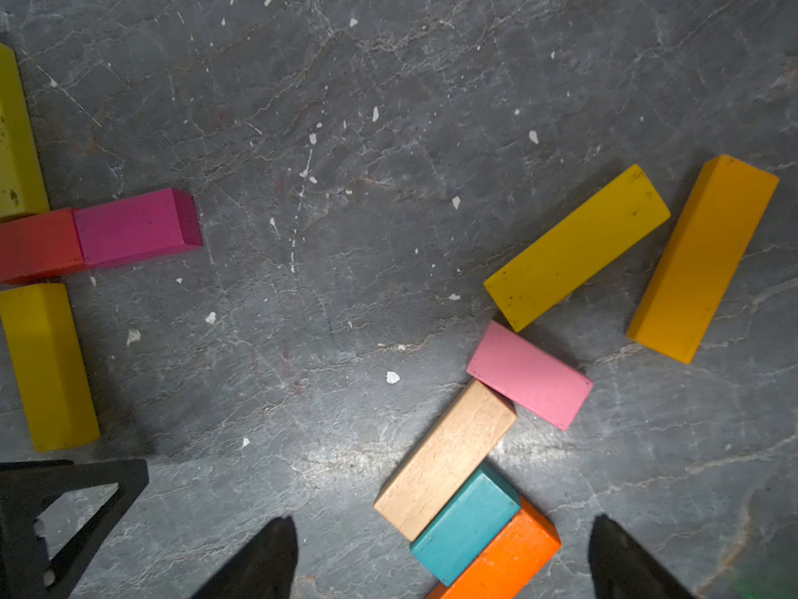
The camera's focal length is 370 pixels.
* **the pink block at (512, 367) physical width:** 0.029 meters
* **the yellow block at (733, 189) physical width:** 0.033 meters
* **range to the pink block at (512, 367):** 0.191 meters
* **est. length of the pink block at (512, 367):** 0.061 meters
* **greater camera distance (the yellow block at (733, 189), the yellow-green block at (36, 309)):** the yellow-green block
